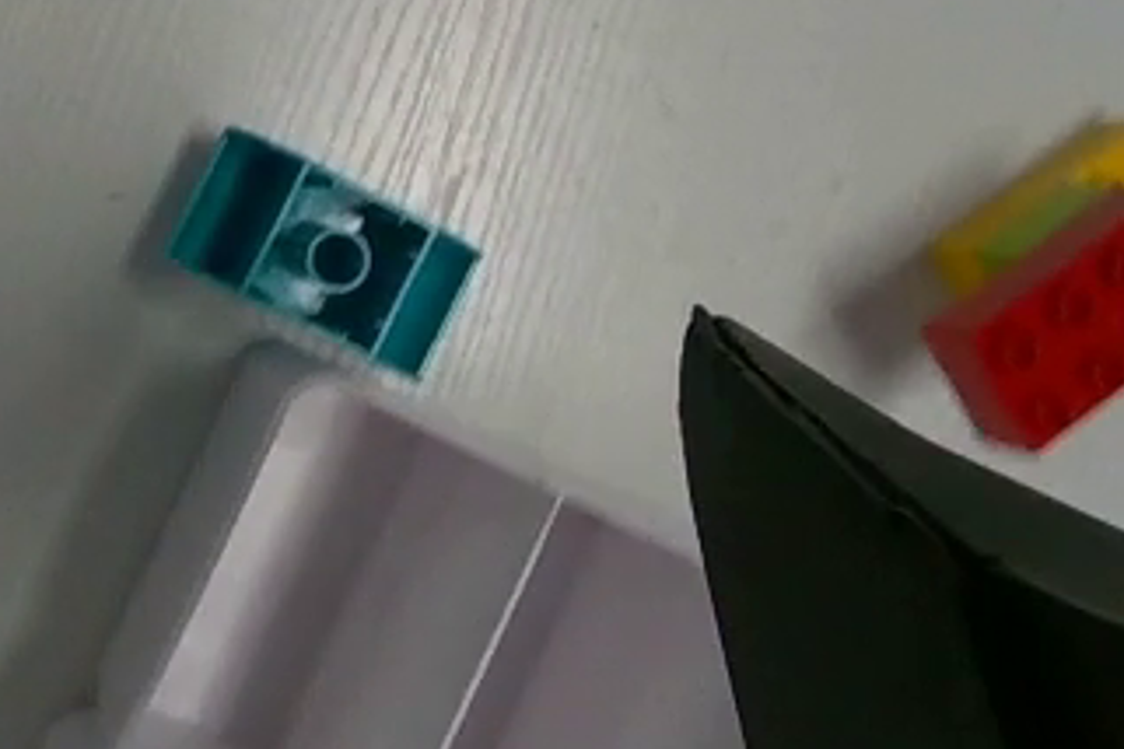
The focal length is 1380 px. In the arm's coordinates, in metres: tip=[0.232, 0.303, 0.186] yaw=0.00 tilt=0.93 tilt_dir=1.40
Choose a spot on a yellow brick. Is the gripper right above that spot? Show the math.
Yellow brick: pixel (1118, 155)
Spot straight below the gripper: (171, 281)
Error right in the image ≈ 0.233 m
Error up in the image ≈ 0.033 m
Image right, in the arm's axes = (cos(yaw), sin(yaw)) = (cos(0.00), sin(0.00)) = (1.000, 0.000)
Image up, in the arm's axes = (-sin(yaw), cos(yaw)) = (0.000, 1.000)
Move = error right × image right + error up × image up = 0.233 × (1.000, 0.000) + 0.033 × (0.000, 1.000) = (0.233, 0.033) m
Goal = tip + move = (0.232, 0.303) + (0.233, 0.033) = (0.465, 0.336) m
Distance to move = √(0.233² + 0.033²) = 0.235 m
Lined up (within 0.02 m)? 0.235 ≥ 0.02, so no
